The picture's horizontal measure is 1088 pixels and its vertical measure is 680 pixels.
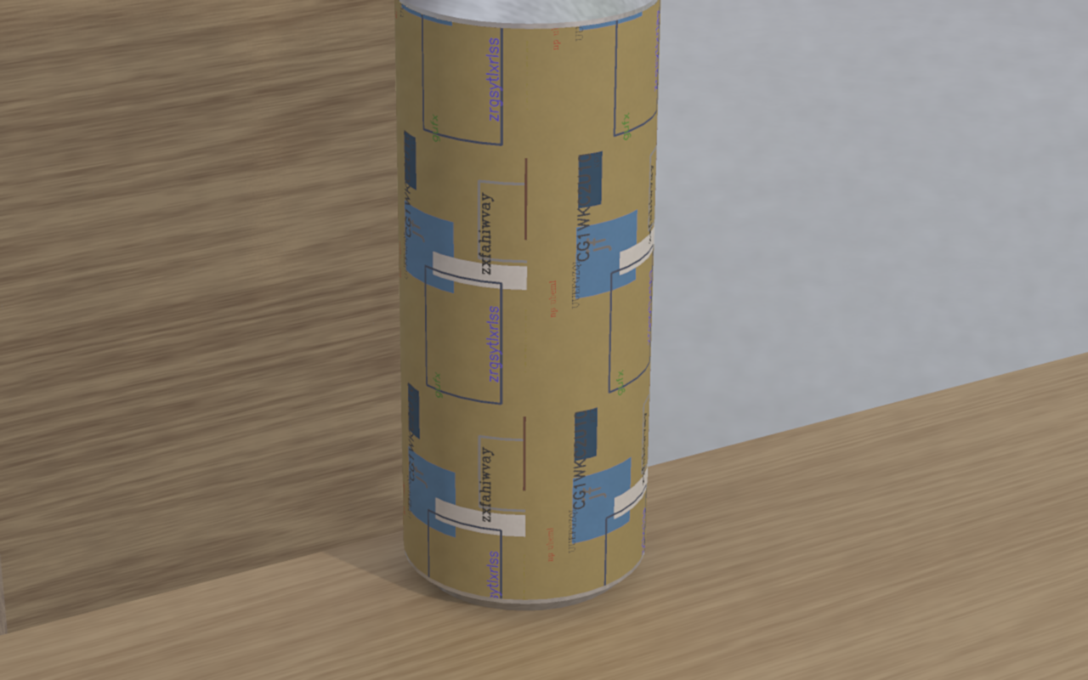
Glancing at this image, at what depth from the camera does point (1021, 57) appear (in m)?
3.310

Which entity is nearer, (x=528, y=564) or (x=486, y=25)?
(x=486, y=25)

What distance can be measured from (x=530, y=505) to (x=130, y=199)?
1.152 m

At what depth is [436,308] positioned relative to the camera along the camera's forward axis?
1.639 ft

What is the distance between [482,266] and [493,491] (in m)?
0.050

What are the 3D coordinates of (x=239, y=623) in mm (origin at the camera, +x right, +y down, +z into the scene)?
(-64, 59, 519)

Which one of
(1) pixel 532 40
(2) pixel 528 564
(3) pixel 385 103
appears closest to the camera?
(1) pixel 532 40

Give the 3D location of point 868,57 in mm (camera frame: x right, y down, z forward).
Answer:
(433, -377, 3304)

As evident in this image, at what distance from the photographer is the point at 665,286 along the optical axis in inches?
101.09

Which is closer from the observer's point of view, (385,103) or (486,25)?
(486,25)

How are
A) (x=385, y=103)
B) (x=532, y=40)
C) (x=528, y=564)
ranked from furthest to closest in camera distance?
(x=385, y=103) → (x=528, y=564) → (x=532, y=40)

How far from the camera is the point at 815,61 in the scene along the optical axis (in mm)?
3285

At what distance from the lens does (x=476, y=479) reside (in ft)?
1.672

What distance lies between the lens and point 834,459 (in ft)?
1.941

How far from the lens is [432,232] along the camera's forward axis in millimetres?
494

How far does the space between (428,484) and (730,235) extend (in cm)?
220.3

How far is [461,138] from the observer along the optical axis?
18.93 inches

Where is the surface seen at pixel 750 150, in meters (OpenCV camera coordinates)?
(0.248, -0.227, 2.960)

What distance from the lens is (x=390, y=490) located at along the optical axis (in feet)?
5.954

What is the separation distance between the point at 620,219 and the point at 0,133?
113.1 centimetres

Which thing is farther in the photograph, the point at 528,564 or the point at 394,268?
the point at 394,268

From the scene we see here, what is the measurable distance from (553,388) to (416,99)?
0.065 metres

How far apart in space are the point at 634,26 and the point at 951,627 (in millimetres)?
145
